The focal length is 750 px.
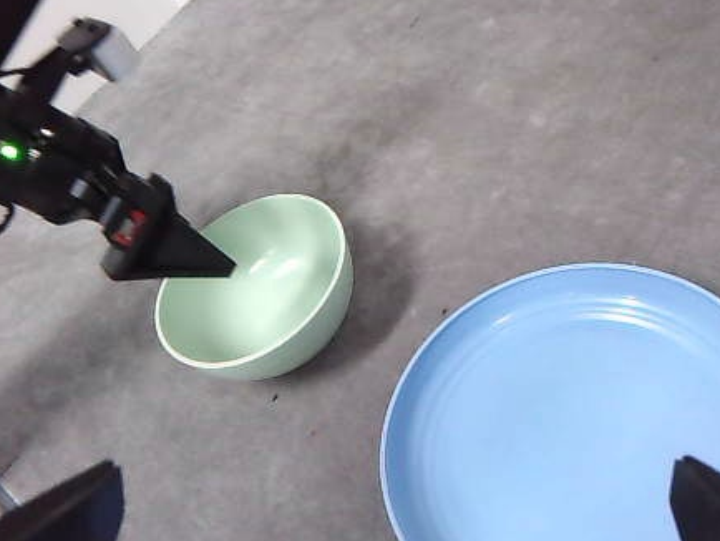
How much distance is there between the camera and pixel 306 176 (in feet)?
1.971

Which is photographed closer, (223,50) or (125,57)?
(125,57)

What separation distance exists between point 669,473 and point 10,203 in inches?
14.62

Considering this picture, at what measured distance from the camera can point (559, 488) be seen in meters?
0.363

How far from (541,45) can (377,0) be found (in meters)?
0.201

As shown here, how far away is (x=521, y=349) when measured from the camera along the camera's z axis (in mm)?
413

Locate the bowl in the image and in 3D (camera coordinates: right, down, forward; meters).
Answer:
(261,289), at (-0.069, 0.014, 0.531)

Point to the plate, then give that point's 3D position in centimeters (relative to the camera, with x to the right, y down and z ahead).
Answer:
(591,447), at (11.6, 8.9, 36.8)

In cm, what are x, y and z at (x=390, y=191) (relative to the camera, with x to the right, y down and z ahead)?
(2.3, -5.8, 54.9)

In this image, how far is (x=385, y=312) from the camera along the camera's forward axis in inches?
18.89

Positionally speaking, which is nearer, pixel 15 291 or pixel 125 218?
pixel 125 218

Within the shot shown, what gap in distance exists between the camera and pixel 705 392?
14.26 inches

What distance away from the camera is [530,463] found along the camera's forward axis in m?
0.377

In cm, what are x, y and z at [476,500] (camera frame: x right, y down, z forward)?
(6.0, 11.8, 37.6)

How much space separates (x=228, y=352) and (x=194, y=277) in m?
0.059

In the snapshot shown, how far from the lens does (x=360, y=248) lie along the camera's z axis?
52.6cm

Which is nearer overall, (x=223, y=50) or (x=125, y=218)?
(x=125, y=218)

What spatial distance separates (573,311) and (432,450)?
0.364ft

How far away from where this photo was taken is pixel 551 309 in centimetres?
41.6
